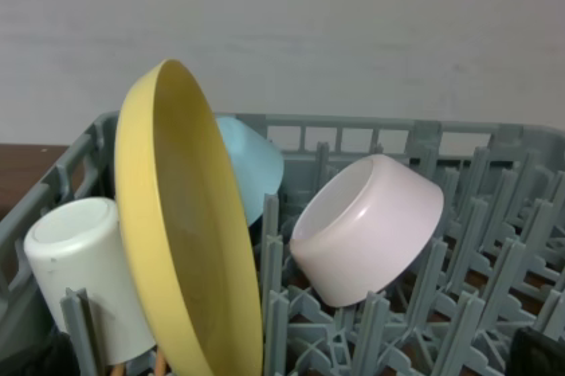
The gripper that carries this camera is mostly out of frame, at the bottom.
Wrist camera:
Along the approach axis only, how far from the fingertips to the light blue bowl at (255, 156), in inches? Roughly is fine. Approximately 10 in.
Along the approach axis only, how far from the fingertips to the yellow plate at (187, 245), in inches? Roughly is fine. Approximately 7 in.
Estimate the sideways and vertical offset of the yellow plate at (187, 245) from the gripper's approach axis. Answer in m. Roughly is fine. The in-plane displacement from the gripper axis to the yellow plate at (187, 245) amounts to 0.06 m left and 0.06 m down.
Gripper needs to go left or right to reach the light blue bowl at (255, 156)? Should be left.
